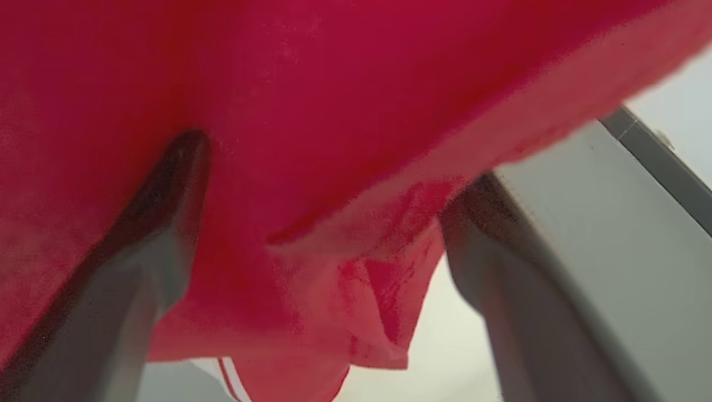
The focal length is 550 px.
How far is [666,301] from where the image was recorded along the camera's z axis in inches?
24.94

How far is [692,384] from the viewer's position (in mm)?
592

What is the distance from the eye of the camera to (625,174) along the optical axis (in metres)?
0.713

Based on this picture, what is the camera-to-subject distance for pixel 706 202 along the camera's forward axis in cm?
63.8

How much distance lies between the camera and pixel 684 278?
649 millimetres

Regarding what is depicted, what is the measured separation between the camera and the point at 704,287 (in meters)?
0.646

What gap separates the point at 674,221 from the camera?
0.678m

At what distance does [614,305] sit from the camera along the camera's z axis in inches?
24.46

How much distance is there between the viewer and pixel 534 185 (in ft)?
2.265
